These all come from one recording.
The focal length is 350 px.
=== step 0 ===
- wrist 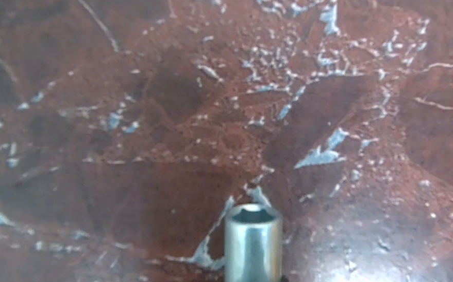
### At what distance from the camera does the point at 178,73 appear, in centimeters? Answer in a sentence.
The point at 178,73 is at a depth of 9.3 cm.

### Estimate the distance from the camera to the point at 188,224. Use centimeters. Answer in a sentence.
Looking through the camera, the point at 188,224 is about 10.1 cm away.

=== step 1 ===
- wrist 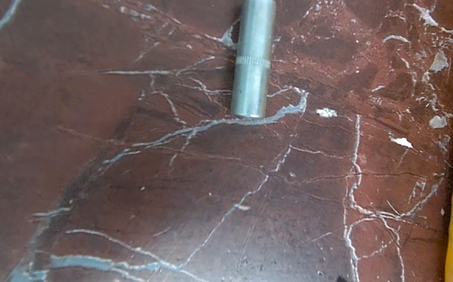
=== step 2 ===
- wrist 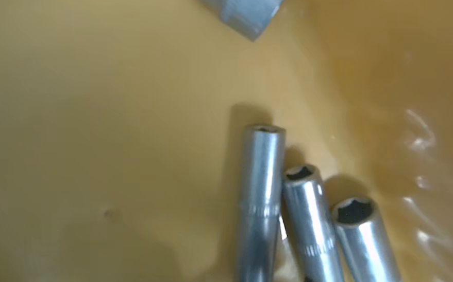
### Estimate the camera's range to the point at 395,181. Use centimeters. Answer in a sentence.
The estimated depth of the point at 395,181 from the camera is 9.5 cm.

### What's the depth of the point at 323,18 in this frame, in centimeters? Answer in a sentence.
Measured from the camera, the point at 323,18 is 8.5 cm away.

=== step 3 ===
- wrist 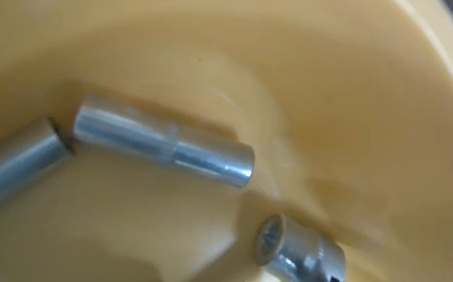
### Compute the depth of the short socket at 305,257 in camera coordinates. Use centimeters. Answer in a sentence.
The camera's distance to the short socket at 305,257 comes out to 10.1 cm.

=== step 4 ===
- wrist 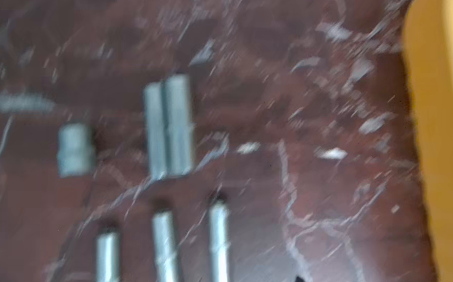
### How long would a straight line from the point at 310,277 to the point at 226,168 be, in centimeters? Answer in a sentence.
The real-world distance between the point at 310,277 and the point at 226,168 is approximately 7.6 cm.

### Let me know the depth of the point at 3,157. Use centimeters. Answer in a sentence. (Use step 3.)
Along the camera's viewing axis, the point at 3,157 is 8.0 cm out.

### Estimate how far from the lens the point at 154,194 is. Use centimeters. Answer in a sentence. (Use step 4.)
The distance from the camera to the point at 154,194 is 20.3 cm.

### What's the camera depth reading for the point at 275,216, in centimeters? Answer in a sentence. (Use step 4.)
Measured from the camera, the point at 275,216 is 20.3 cm away.

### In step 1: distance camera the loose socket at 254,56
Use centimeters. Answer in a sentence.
In camera coordinates, the loose socket at 254,56 has a depth of 14.0 cm.

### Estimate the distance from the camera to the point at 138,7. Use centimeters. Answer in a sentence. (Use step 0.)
The distance between the lens and the point at 138,7 is 9.0 cm.

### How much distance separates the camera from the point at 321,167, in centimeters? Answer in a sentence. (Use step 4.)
From where the picture was taken, the point at 321,167 is about 20.1 cm away.

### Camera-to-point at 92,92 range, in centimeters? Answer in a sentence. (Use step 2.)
The point at 92,92 appears at a camera distance of 9.4 cm.

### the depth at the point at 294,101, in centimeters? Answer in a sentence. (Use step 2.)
Looking through the camera, the point at 294,101 is about 10.0 cm away.

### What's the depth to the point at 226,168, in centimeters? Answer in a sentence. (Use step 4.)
Measured from the camera, the point at 226,168 is 20.2 cm away.

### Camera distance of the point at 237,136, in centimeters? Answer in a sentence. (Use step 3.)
The depth of the point at 237,136 is 10.1 cm.

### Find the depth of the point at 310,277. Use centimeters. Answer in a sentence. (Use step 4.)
Along the camera's viewing axis, the point at 310,277 is 20.4 cm out.

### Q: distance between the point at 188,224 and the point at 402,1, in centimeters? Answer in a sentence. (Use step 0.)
The real-world distance between the point at 188,224 and the point at 402,1 is approximately 8.4 cm.

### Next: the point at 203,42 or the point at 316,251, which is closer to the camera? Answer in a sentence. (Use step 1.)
Between the point at 203,42 and the point at 316,251, the one that comes first in depth is the point at 203,42.

